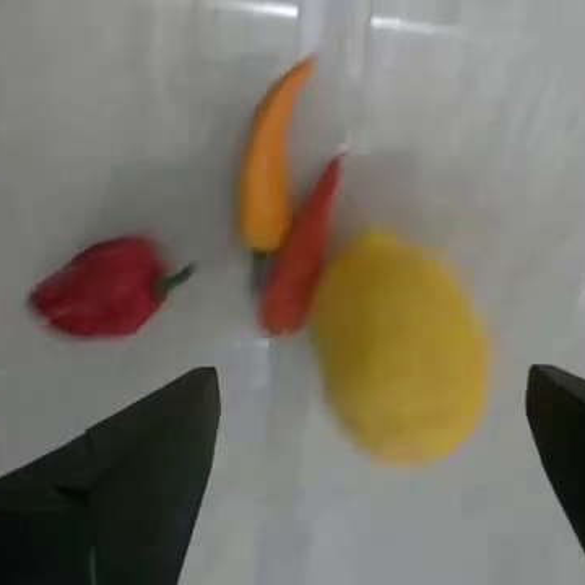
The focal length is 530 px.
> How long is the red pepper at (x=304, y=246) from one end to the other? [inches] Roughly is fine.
2 inches.
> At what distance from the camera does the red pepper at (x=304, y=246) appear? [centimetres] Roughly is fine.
16 centimetres.
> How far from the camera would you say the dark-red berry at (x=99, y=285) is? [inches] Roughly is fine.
6 inches.
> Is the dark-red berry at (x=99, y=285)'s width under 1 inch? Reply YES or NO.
NO.
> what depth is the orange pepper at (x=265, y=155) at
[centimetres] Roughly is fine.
15 centimetres.
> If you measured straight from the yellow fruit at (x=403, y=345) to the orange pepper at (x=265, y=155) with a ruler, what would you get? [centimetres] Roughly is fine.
7 centimetres.
